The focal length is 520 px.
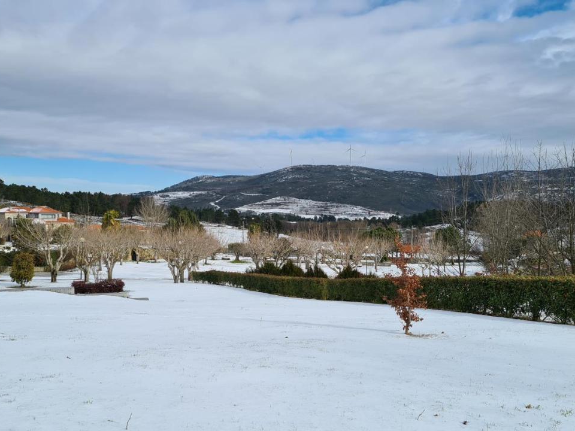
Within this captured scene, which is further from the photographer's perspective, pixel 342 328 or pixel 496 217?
pixel 496 217

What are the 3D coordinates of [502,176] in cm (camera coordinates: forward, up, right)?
(3515, 259, 1413)

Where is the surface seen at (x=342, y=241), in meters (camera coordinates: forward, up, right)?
(52.99, -2.64, 5.50)

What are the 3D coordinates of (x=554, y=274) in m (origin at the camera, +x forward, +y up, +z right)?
(22.33, -2.46, 11.10)

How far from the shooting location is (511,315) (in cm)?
1765

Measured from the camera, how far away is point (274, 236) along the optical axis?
57782mm

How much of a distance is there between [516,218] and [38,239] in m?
31.3

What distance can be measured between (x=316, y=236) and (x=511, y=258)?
3503cm

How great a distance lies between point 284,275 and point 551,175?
48.6 ft

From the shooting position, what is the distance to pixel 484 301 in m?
18.6

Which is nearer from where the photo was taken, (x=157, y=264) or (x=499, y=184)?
(x=499, y=184)

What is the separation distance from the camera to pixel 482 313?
18800 millimetres

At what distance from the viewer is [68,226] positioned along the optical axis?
135 feet

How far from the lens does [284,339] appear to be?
11.3 metres

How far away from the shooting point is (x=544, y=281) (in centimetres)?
1635

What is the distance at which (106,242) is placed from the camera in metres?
35.3

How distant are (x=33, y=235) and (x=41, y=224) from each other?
7741 mm

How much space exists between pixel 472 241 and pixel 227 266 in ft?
101

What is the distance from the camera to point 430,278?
21.2 metres

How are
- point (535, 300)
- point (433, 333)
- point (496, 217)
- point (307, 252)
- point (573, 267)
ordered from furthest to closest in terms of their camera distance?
point (307, 252) → point (496, 217) → point (573, 267) → point (535, 300) → point (433, 333)

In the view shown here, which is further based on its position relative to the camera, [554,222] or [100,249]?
[100,249]

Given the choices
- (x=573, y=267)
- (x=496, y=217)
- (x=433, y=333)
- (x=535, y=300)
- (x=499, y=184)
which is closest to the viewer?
(x=433, y=333)

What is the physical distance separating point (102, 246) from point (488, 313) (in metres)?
25.1
